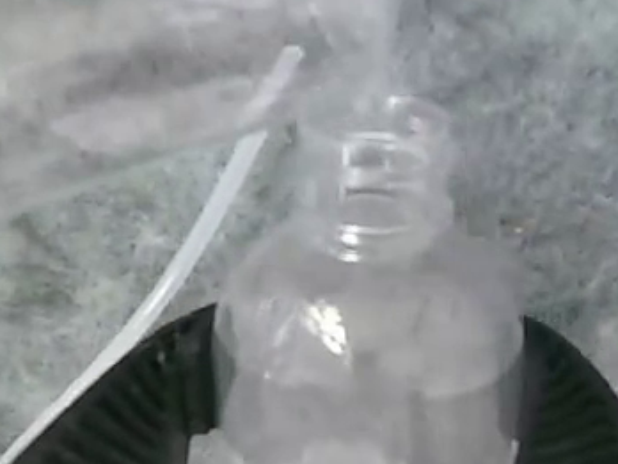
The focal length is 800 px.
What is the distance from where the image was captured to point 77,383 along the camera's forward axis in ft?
0.460

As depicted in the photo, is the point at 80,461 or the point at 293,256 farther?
the point at 293,256

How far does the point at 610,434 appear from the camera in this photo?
0.101 meters

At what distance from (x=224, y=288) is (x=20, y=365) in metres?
0.040

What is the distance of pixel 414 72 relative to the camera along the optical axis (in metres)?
0.116

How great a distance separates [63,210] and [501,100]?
7.0 centimetres

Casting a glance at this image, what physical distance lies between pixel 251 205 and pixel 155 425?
3.7 cm

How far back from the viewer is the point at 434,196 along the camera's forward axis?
0.117 meters

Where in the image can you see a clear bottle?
(370,447)

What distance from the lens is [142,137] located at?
0.399ft

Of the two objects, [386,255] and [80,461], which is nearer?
[80,461]

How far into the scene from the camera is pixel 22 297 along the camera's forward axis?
13.4cm

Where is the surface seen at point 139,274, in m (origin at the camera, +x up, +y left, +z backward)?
(-0.007, 0.027, -0.132)

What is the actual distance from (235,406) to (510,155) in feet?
0.188

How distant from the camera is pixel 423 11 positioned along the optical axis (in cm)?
11.3

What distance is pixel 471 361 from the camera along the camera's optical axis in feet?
0.386

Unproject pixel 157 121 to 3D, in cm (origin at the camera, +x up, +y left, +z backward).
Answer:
(1.7, 2.3, -12.0)
